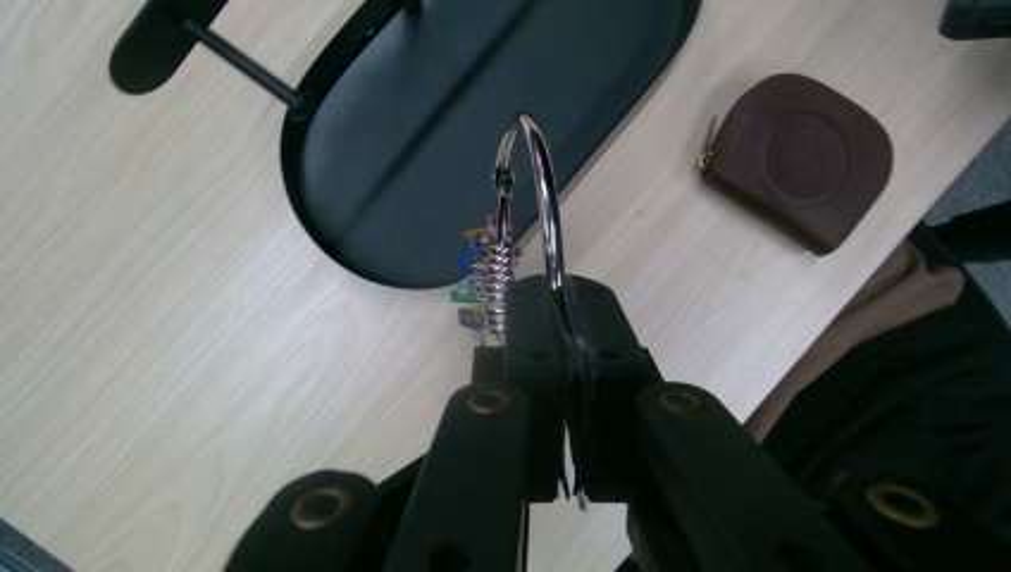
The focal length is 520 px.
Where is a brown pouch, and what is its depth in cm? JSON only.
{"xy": [795, 158], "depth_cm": 31.6}
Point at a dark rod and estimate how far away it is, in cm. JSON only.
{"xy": [213, 41], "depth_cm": 14.3}
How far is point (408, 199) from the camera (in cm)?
32.4
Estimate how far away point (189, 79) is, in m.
0.309
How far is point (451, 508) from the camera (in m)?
0.053
